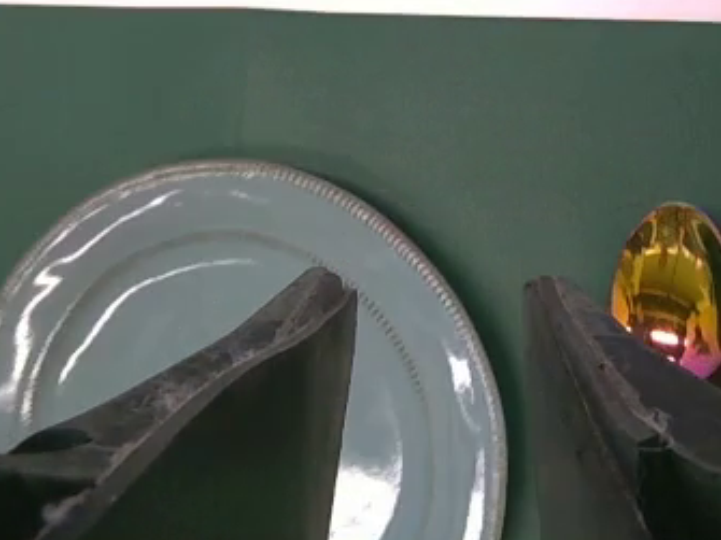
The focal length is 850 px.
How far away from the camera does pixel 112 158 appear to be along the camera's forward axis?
360 millimetres

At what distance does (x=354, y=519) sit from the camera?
321 mm

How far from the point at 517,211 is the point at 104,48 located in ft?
0.619

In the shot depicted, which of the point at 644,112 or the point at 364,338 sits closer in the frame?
the point at 644,112

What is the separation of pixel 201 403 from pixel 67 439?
1.4 cm

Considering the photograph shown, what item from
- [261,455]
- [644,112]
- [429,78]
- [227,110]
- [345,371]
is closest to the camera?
[261,455]

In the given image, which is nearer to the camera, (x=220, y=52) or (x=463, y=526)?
(x=463, y=526)

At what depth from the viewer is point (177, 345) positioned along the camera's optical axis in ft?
1.127

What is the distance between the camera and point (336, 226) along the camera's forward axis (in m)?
0.310

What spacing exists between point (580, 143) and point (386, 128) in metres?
0.074

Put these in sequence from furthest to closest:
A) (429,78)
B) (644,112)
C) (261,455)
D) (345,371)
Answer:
1. (429,78)
2. (644,112)
3. (345,371)
4. (261,455)

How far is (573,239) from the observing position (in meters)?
0.301

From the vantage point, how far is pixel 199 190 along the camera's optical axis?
0.326 metres

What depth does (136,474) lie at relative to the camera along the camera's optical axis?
57mm

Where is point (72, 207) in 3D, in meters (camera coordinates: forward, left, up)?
(0.367, 0.120, 0.027)

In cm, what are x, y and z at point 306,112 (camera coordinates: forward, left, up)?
(33.2, 2.1, 6.2)

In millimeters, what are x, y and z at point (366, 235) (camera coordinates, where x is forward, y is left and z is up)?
(305, -3, 13)

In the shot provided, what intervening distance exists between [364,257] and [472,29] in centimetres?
9.5

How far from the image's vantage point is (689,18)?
0.940 feet

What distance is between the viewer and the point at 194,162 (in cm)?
32.6

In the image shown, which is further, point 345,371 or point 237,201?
point 237,201

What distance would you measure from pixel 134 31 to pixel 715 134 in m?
0.237

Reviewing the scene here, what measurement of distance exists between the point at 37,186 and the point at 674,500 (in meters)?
0.358
